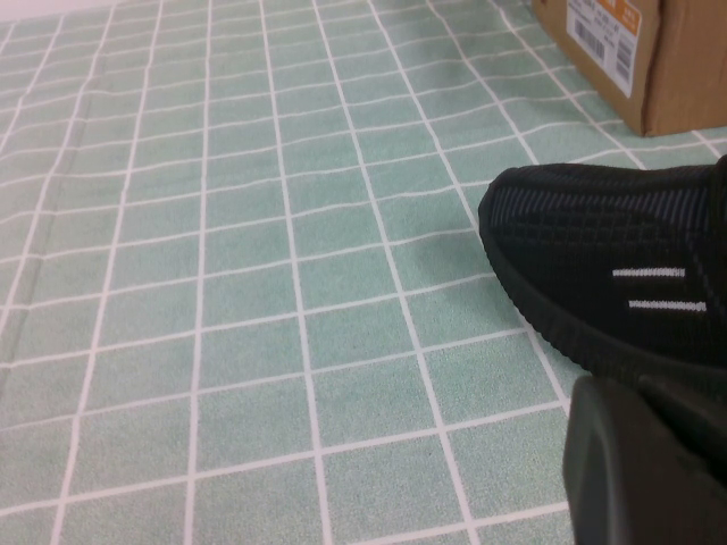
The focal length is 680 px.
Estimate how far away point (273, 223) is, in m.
0.371
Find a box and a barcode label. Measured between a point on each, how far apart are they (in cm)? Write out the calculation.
Box: at (652, 56), depth ≈ 36.4 cm
Barcode label: at (625, 53), depth ≈ 39.4 cm
Difference in the image plane ≈ 1.1 cm
Depth difference = 39.4 − 36.4 = 3.0 cm
Total distance = √(difference in the image plane² + depth difference²) = √(1.1² + 3.0²) = 3.2 cm
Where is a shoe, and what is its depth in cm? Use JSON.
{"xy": [609, 256], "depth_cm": 25.8}
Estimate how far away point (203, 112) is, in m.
0.477
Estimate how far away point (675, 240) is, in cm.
24.2
